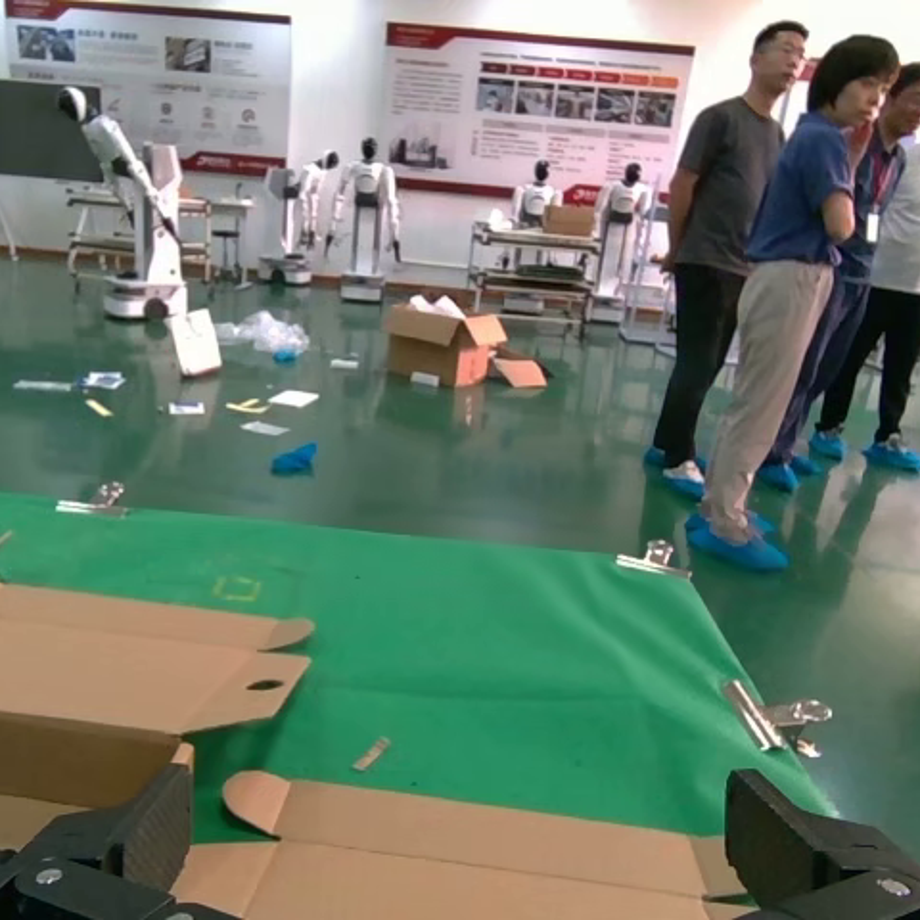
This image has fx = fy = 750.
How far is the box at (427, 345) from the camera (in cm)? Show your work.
Actual size ≈ 59.3 cm
Edges: (389, 341), (488, 352)
Size in pixels = √((488 − 389)² + (352 − 341)²) = 100 px
Depth = focal length × actual size ÷ size in pixels = 750 × 59.3 ÷ 100 = 444.8 cm
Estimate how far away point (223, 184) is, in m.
6.351
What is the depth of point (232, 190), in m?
6.384
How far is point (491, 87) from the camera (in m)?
5.971
